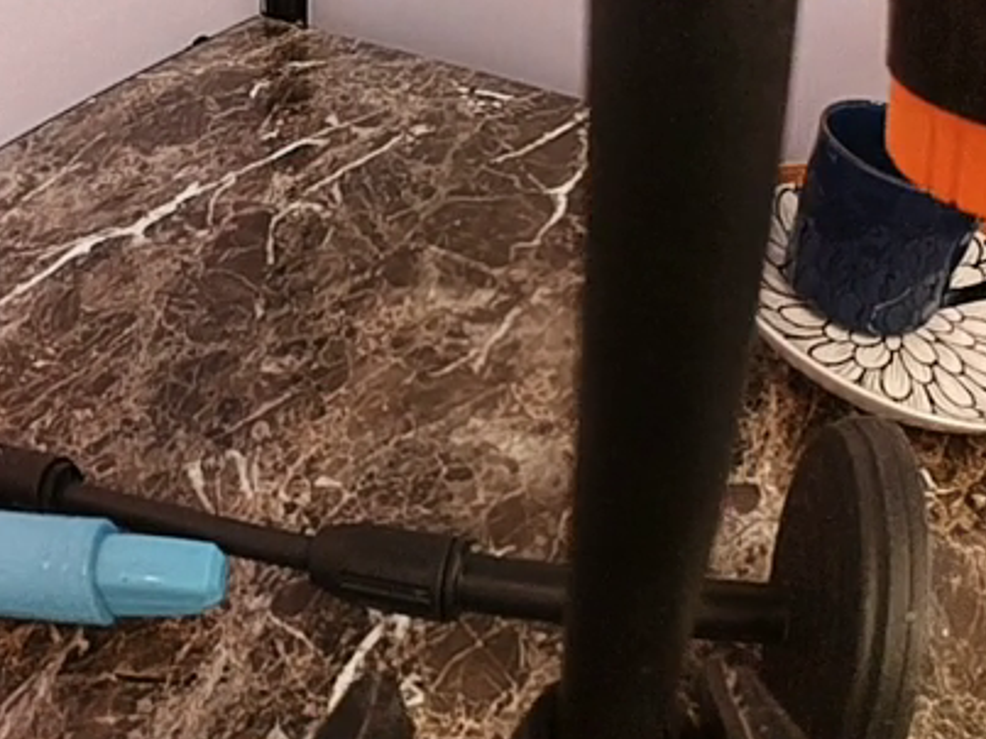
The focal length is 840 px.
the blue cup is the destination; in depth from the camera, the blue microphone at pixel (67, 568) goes farther
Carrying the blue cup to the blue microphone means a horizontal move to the left in the frame.
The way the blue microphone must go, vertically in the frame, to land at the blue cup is up.
